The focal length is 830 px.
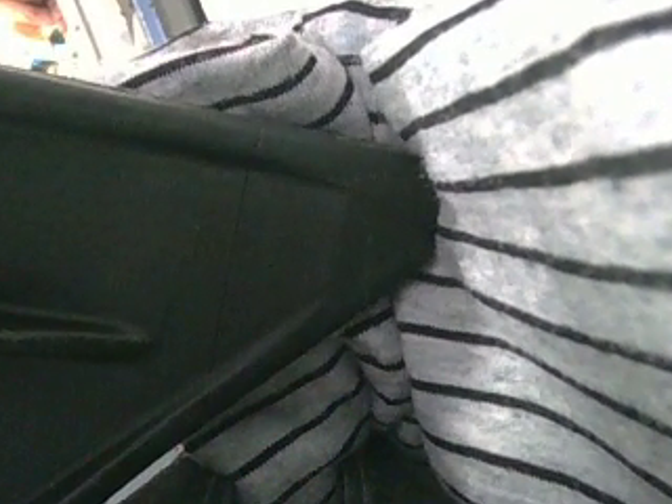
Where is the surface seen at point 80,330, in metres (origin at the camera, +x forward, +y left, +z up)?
(0.084, 0.026, -0.008)

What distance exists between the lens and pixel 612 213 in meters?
0.067

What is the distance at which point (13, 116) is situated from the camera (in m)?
0.077

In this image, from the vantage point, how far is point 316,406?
104 mm

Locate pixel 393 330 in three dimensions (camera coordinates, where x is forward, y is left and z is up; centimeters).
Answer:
(10.4, -0.7, -1.0)

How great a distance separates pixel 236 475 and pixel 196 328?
0.024 m

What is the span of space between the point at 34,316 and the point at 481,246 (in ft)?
0.153

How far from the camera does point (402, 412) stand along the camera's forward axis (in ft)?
0.363

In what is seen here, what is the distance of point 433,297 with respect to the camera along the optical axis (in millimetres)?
99

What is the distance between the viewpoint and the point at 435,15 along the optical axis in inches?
3.19

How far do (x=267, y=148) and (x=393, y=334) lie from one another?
31 mm

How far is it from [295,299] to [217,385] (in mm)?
13

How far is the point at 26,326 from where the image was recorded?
0.082 meters

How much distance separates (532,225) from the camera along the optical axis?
79mm

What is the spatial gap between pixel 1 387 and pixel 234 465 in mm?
31

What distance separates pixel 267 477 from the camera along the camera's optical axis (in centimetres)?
10.3

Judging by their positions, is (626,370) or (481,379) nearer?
(626,370)

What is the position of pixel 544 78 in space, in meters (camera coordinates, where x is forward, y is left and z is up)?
(0.069, -0.017, 0.014)

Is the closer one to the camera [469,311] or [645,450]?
[645,450]

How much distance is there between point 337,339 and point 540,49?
49 millimetres
